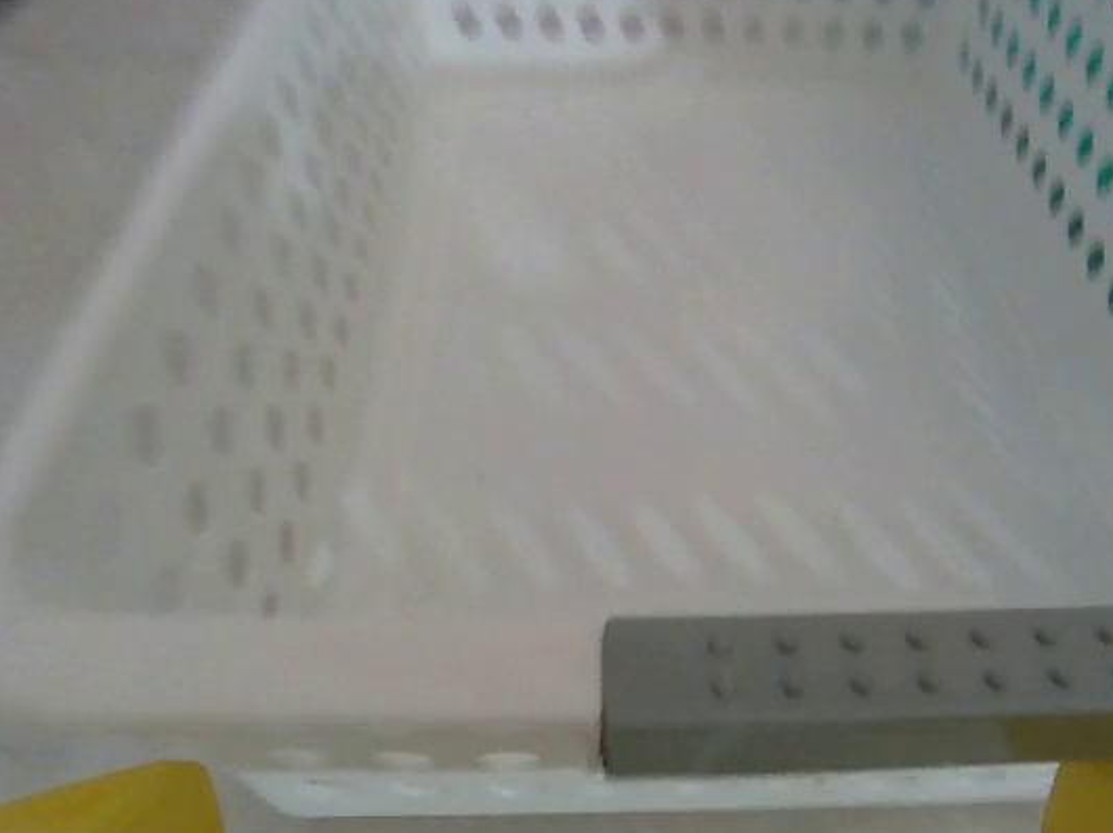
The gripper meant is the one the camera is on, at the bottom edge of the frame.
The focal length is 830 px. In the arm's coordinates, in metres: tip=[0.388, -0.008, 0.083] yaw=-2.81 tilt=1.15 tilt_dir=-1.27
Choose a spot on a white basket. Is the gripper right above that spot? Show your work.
White basket: pixel (517, 317)
Going straight down, the gripper lands at: (631, 805)
Gap right in the picture ~ -0.027 m
Gap up in the picture ~ 0.150 m
Picture right, in the arm's axes = (cos(yaw), sin(yaw)) = (cos(-2.81), sin(-2.81)) = (-0.946, -0.326)
Picture up, in the arm's axes = (-sin(yaw), cos(yaw)) = (0.326, -0.946)
Move = gap right * picture right + gap up * picture up = -0.027 * (-0.946, -0.326) + 0.150 * (0.326, -0.946) = (0.074, -0.133) m
Target = tip + move = (0.388, -0.008) + (0.074, -0.133) = (0.462, -0.141) m
Distance to move = sqrt(0.074**2 + (-0.133)**2) = 0.152 m
Lined up (within 0.02 m)? 0.152 >= 0.02, so no
